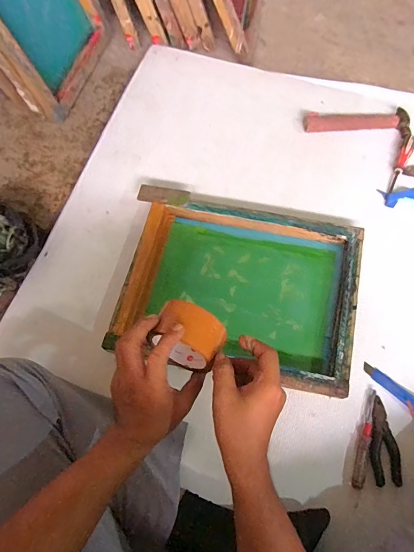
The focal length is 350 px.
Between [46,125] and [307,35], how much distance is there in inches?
30.97

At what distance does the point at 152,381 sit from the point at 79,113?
32.57 inches

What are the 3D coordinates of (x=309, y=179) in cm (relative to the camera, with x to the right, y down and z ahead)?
(25.4, -23.1, 87.3)

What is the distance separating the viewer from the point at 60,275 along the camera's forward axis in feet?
2.485

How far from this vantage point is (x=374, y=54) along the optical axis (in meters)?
1.059

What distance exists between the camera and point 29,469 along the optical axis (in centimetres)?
48.8

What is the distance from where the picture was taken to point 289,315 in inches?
27.57

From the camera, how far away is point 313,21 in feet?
3.652

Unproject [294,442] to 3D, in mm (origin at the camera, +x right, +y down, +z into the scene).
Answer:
(162, 305, 617)

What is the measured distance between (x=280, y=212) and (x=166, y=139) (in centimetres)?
32.7

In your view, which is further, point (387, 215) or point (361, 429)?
point (387, 215)

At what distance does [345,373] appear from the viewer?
610 millimetres

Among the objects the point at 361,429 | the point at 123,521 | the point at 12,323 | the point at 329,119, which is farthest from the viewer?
the point at 329,119

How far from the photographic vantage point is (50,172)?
2.941ft

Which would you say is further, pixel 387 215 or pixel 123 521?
pixel 387 215

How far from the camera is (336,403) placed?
0.627 m

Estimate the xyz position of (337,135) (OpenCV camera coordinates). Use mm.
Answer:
(324, -343, 889)

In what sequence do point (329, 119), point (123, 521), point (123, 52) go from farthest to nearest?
point (123, 52) > point (329, 119) > point (123, 521)

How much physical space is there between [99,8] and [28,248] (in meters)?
0.706

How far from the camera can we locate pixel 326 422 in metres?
0.620

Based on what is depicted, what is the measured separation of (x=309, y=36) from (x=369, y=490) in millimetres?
1190

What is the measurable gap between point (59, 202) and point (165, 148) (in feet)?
0.909
